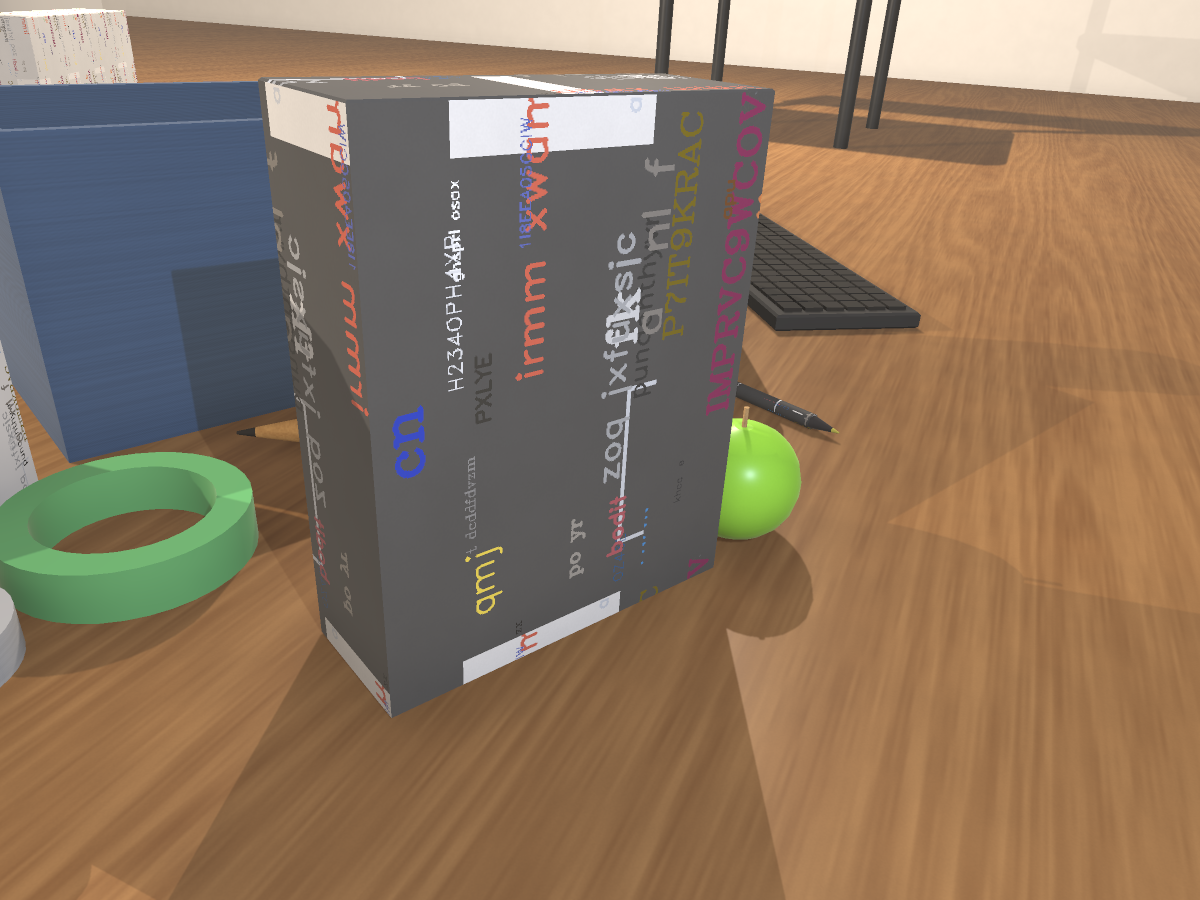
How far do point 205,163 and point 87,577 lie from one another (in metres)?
0.23

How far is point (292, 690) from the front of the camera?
1.102ft

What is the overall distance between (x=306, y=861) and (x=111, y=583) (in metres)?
0.15

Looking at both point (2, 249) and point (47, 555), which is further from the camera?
point (2, 249)

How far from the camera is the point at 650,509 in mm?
374

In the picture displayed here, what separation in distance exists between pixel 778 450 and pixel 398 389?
0.21m

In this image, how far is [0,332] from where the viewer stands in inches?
21.40

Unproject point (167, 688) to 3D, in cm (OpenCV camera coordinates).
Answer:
(-16.2, 8.9, 33.4)

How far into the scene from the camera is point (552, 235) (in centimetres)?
28.7

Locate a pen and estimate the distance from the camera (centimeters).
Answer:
[782, 408], 57.5 centimeters

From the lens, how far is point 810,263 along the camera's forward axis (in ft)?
2.85

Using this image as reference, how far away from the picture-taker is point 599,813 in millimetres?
292

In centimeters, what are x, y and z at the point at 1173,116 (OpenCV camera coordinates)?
(173.4, -100.8, 269.1)

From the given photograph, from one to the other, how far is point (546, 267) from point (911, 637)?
0.23 m

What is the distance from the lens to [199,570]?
0.38 metres

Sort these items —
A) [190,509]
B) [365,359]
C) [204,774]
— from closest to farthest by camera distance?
[365,359] < [204,774] < [190,509]

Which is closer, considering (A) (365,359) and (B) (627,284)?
(A) (365,359)

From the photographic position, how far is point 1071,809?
0.997 feet
